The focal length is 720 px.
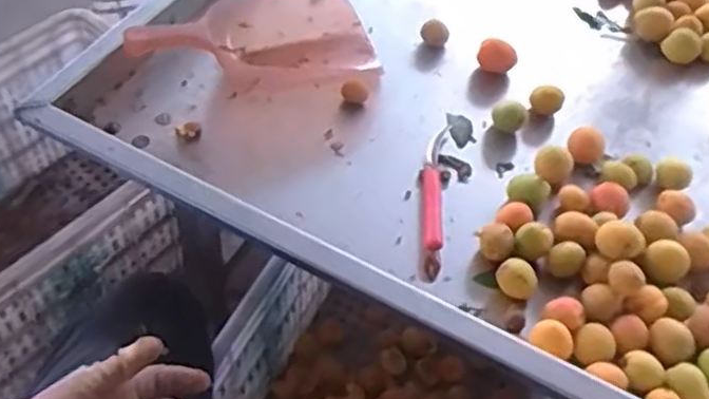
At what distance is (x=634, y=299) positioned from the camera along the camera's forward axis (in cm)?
66.6

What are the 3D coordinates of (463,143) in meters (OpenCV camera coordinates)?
(0.122, -0.064, 0.812)

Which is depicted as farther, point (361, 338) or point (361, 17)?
point (361, 338)

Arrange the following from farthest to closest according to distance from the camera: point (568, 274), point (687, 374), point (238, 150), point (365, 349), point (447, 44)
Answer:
point (365, 349)
point (447, 44)
point (238, 150)
point (568, 274)
point (687, 374)

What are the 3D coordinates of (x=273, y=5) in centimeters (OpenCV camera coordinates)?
(-10.6, -25.4, 91.8)

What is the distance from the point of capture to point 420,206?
0.747 meters

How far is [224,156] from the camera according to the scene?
82.2 cm

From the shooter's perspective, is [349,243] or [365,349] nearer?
[349,243]

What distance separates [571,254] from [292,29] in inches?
17.60

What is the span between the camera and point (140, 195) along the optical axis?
3.090ft

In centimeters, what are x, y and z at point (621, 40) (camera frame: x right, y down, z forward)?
(35.2, -21.1, 95.4)

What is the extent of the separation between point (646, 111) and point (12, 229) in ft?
3.118

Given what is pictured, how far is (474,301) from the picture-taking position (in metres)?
0.705

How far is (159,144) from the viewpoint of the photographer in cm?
77.6

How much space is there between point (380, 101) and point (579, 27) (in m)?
0.322

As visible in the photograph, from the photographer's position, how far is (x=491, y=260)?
2.312ft

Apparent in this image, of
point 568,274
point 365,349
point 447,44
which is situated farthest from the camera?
point 365,349

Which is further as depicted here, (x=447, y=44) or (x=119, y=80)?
(x=447, y=44)

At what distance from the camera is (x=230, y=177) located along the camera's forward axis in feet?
2.642

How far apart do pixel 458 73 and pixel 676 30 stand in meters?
0.278

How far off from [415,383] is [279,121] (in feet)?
1.518

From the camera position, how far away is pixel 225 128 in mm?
839

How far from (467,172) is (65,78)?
449mm
